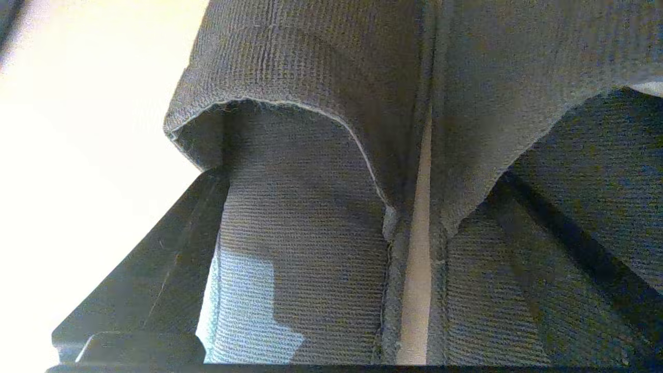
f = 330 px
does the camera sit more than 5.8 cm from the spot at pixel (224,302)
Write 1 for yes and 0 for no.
1
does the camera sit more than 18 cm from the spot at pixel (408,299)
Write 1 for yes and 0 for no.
0
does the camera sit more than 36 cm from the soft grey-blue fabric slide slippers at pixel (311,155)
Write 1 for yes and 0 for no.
0
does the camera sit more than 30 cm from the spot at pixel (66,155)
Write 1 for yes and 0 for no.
0
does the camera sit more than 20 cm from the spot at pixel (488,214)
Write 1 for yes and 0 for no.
0
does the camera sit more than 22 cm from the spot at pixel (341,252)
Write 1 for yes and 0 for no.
0
